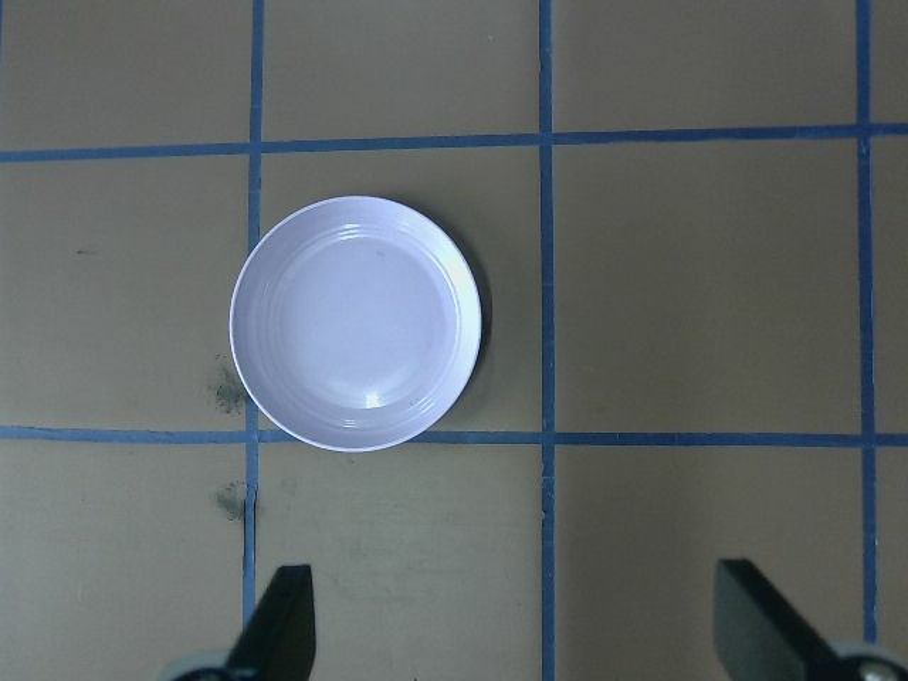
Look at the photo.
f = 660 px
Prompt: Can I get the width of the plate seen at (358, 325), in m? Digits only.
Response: 0.193

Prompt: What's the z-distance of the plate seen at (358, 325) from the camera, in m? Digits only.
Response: 0.523

